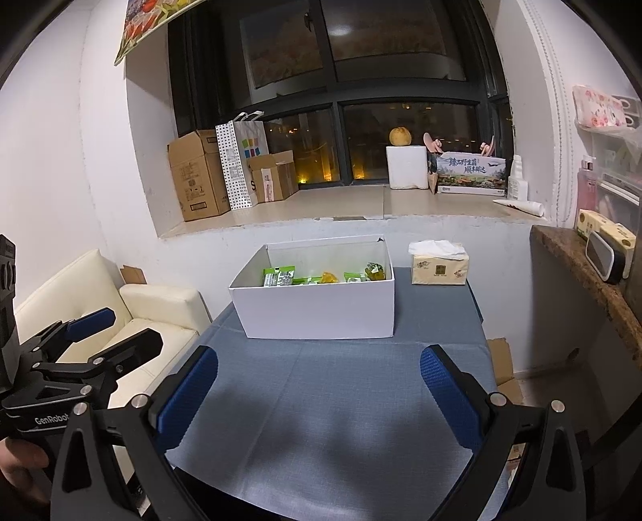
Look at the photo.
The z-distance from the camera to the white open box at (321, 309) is 40.5 centimeters.
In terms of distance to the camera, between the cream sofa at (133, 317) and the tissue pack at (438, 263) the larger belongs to the cream sofa.
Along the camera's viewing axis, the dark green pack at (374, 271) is 52.1 centimeters out.
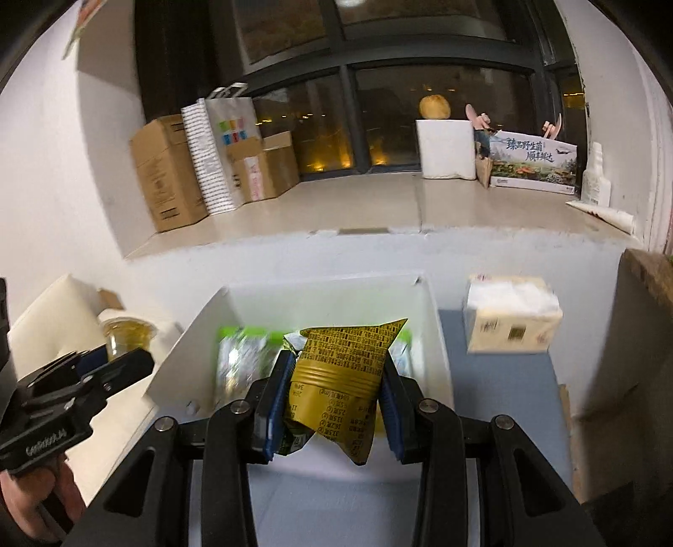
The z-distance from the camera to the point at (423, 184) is 62.1 centimeters.
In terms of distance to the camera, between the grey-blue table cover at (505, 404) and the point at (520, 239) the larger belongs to the point at (520, 239).
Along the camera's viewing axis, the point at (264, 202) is 74.8 centimeters out.
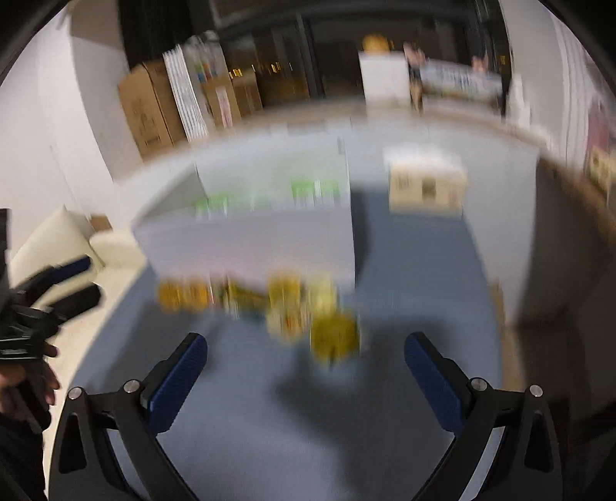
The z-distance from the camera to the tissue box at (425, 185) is 32.6 centimeters.
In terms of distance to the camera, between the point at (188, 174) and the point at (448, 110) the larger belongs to the point at (448, 110).
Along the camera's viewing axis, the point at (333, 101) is 70.4 centimeters out.
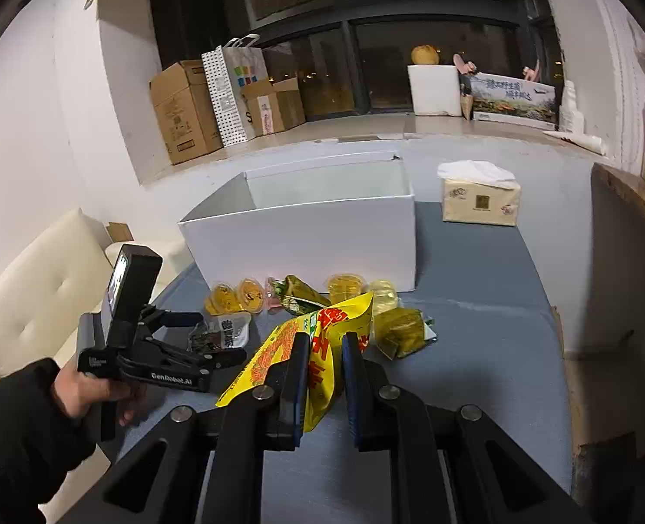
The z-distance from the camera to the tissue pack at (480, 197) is 36.4 centimeters.
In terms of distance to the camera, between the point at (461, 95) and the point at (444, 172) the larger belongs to the point at (461, 95).
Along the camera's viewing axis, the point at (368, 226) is 26.0 centimeters out.
